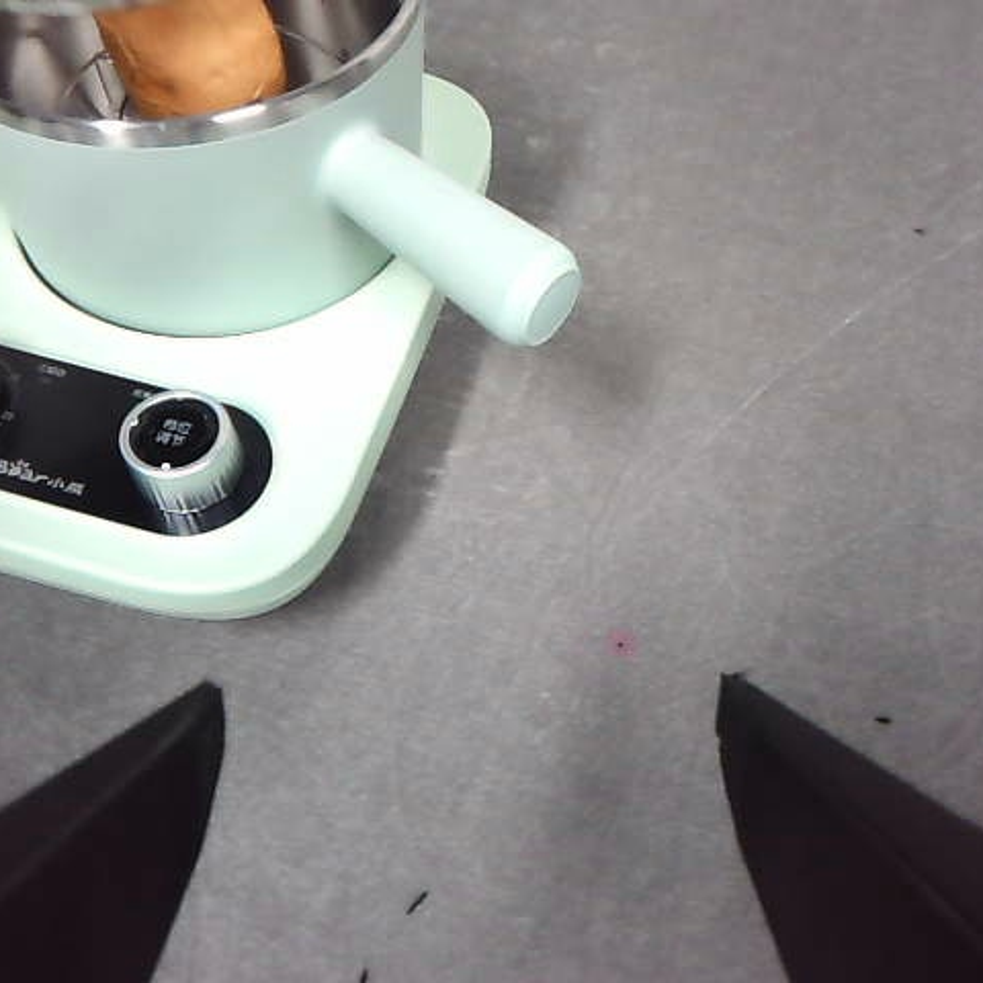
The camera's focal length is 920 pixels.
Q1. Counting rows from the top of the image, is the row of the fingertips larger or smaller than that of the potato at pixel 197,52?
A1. larger

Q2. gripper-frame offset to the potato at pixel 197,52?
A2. left: 86 millimetres, up: 95 millimetres, forward: 220 millimetres

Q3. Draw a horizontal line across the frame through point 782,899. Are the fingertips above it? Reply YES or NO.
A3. YES

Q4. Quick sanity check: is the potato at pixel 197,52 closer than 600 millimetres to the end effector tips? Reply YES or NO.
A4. YES

